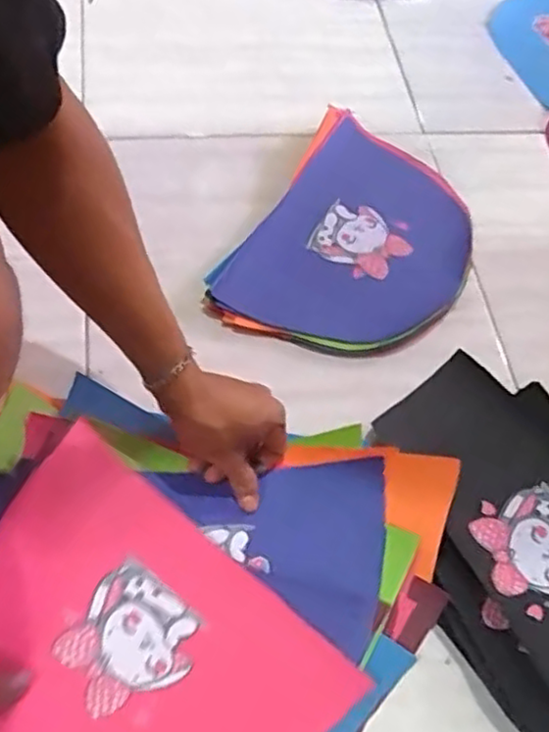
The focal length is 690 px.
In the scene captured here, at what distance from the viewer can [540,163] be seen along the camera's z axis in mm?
790

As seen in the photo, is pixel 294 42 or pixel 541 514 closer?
pixel 541 514

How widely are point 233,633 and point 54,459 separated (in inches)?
7.22

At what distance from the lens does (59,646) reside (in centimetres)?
46.2

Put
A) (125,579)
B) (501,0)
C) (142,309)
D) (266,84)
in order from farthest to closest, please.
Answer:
1. (501,0)
2. (266,84)
3. (125,579)
4. (142,309)

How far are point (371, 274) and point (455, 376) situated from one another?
0.128 metres

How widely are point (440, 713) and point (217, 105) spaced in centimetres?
63.6

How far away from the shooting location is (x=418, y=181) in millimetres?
730

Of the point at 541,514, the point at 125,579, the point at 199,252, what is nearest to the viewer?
the point at 125,579

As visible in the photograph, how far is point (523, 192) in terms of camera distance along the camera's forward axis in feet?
2.507

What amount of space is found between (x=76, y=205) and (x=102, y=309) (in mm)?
73

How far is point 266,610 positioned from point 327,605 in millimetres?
49

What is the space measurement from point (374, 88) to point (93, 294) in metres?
0.529

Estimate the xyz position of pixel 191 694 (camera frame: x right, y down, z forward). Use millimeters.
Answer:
(-58, 224, 470)

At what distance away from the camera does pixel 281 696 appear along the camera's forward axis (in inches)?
18.71

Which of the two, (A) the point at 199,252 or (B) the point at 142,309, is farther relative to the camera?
(A) the point at 199,252

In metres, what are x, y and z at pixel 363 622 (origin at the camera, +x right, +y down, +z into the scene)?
(0.064, 0.190, 0.516)

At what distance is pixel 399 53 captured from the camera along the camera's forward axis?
86.4cm

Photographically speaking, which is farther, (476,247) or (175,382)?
(476,247)

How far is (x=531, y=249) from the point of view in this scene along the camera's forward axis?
2.359 ft

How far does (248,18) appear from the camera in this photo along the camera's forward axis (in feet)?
2.828

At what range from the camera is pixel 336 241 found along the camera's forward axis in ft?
2.236

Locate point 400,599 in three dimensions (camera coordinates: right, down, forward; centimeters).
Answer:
(9.3, 17.4, 52.2)
